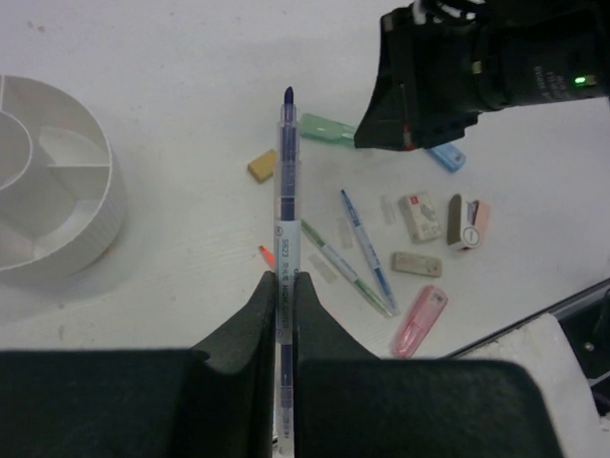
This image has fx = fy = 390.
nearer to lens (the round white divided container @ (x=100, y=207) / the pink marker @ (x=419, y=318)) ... The round white divided container
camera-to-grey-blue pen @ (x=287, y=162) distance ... 0.137 m
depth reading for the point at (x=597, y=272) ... 0.486 m
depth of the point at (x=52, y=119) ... 0.332 m
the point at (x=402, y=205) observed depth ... 0.444 m
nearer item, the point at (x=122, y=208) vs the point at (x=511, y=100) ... The point at (x=511, y=100)
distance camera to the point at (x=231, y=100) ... 0.433 m
